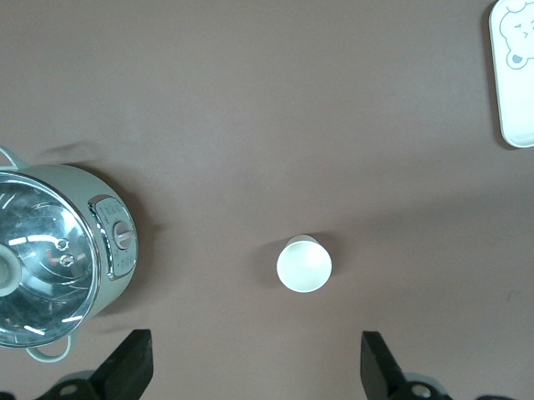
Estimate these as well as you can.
In gripper-forward terms, how far away is the cup from the tips? Reply in plain English.
=> The remaining forward travel before the fingers are even with the cup is 337 mm.
distance left right from fingers to the cup? Reply in plain English.
=> Measured sideways from the fingers, the position of the cup is 48 mm right.
